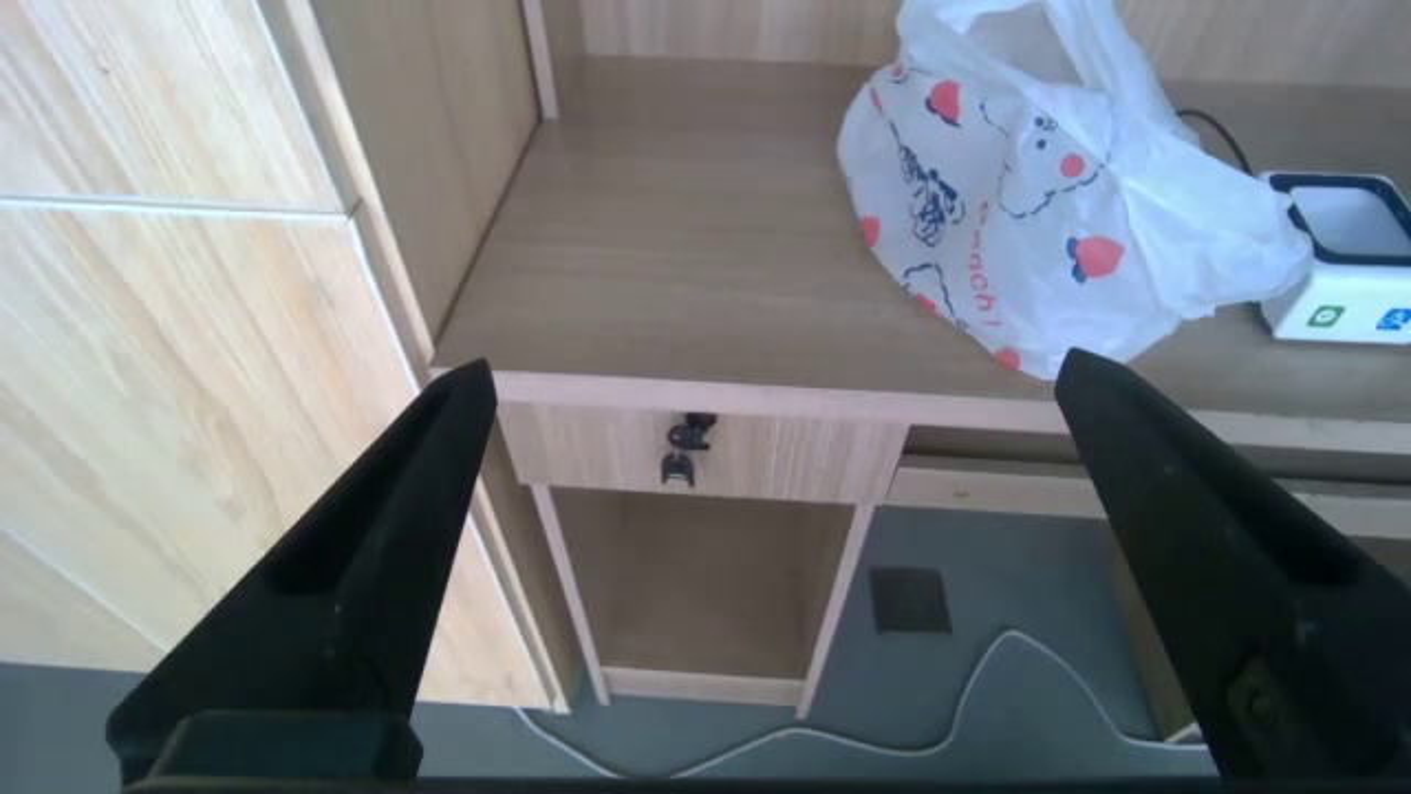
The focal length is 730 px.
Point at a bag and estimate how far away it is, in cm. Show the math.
Location: (1059, 188)
Endpoints: (923, 299), (1160, 88)
Size in pixels = √((1160 - 923)² + (299 - 88)²) = 317 px
True size ≈ 16.7 cm
Depth = focal length · true size / size in pixels = 730 · 16.7 / 317 = 38.5 cm
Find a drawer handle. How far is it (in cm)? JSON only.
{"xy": [688, 442], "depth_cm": 49.1}
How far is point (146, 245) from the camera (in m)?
0.40
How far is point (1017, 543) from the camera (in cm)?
111.3
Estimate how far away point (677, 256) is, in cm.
52.5
